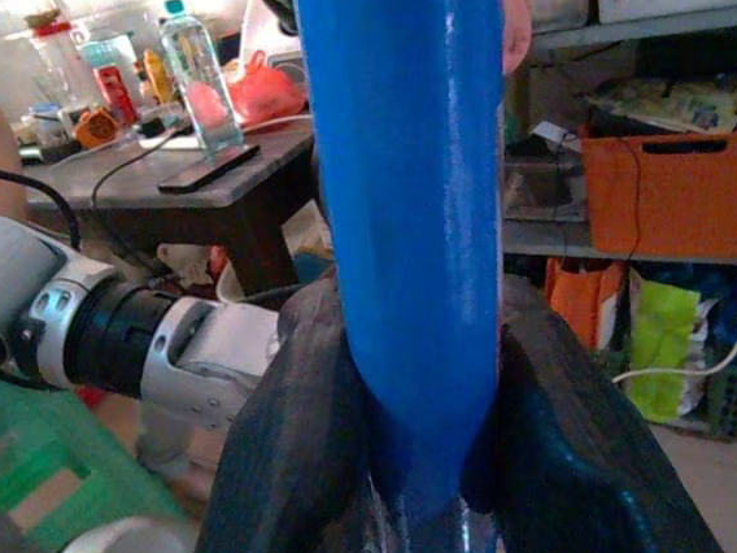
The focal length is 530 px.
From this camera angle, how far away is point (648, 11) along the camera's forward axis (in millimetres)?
688

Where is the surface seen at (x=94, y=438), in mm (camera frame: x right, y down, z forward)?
(-543, 320, 1035)

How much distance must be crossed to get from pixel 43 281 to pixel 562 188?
90.8cm

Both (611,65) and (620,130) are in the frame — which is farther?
(611,65)

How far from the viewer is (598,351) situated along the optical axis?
3.110ft

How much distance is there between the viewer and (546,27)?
29.71 inches

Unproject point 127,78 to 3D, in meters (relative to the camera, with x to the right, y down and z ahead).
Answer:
(-0.615, -0.506, 1.329)

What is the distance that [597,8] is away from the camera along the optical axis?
0.737m

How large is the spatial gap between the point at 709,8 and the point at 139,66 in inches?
49.64

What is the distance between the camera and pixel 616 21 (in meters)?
0.708

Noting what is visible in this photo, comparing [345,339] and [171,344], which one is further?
[171,344]

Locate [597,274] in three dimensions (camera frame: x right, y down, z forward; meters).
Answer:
(0.404, -0.003, 0.897)

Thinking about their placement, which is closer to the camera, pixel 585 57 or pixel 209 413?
pixel 209 413

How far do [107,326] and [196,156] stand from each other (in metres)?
0.685

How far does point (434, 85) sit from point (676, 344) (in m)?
1.000

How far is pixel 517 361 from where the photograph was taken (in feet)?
0.225

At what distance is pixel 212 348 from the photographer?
25.5 cm

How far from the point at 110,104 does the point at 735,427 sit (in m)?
1.494

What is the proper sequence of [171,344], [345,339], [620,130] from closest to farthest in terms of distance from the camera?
1. [345,339]
2. [171,344]
3. [620,130]

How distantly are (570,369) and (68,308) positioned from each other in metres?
0.248

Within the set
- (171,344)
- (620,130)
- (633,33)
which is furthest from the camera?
(620,130)

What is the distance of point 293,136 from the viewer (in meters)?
0.874

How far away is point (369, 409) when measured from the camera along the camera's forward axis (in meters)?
0.067
